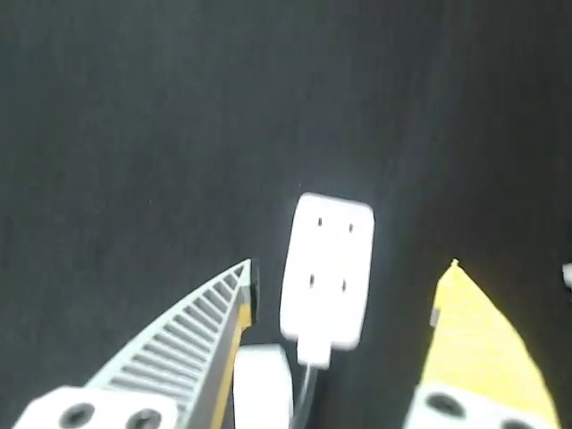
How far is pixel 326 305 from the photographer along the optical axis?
0.479ft

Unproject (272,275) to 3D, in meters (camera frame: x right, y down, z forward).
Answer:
(-0.002, 0.026, 0.162)

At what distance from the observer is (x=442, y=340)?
92 mm

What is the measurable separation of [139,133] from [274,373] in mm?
104

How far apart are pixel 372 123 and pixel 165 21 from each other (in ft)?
0.298

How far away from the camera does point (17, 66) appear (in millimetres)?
161

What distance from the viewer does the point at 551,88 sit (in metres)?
0.160

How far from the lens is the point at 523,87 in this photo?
0.527ft

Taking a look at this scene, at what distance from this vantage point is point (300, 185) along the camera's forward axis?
0.535 feet

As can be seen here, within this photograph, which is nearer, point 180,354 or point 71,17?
point 180,354

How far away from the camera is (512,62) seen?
16.1 centimetres

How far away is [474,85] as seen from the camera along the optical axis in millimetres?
161

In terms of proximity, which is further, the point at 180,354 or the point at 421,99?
the point at 421,99

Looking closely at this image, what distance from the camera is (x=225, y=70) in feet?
0.529

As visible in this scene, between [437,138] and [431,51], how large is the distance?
1.36 inches

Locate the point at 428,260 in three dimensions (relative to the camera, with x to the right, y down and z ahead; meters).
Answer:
(0.060, 0.020, 0.160)

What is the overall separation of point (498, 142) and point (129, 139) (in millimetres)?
145

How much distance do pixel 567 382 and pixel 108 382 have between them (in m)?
0.171

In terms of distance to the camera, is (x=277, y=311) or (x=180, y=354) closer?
(x=180, y=354)

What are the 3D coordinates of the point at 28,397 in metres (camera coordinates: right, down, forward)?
(-0.098, 0.074, 0.160)

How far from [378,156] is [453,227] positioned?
40 millimetres
